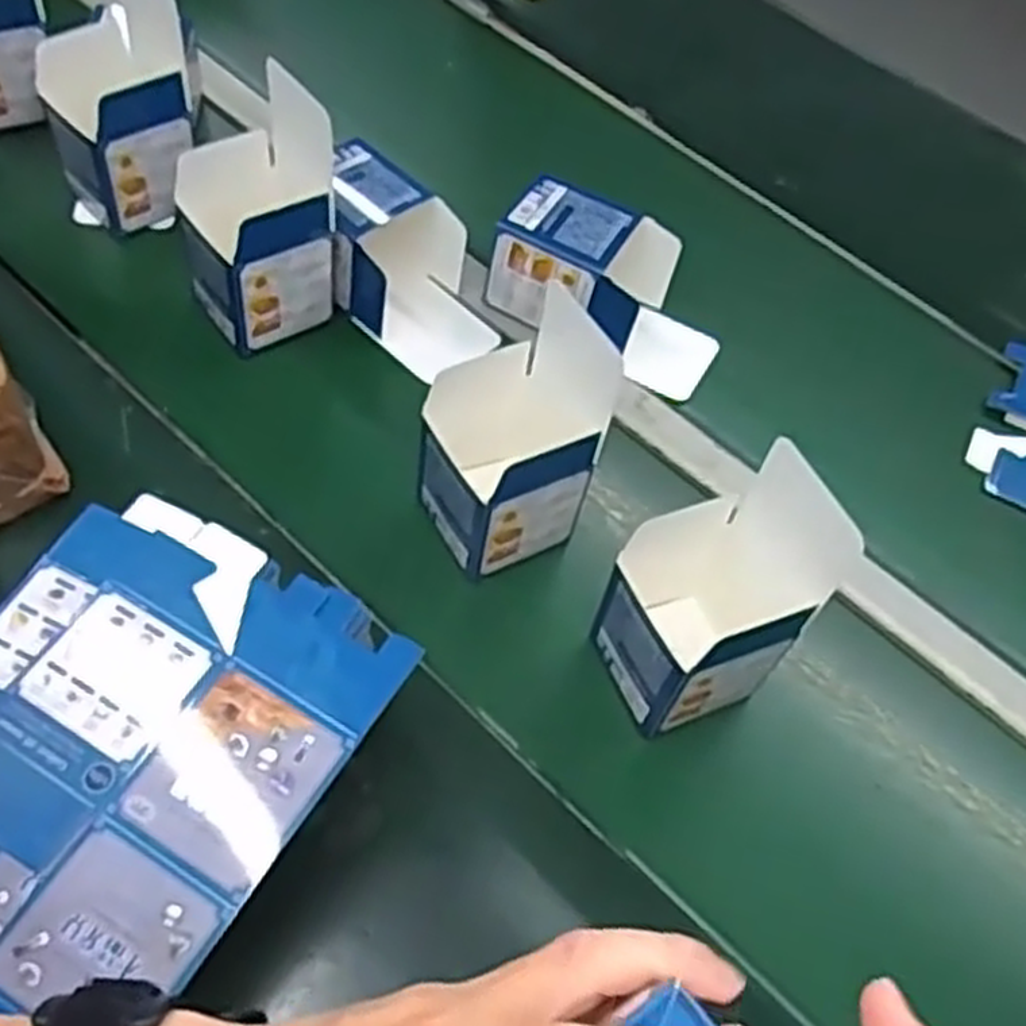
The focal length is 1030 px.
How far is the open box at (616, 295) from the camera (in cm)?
80.2
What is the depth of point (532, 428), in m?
0.619
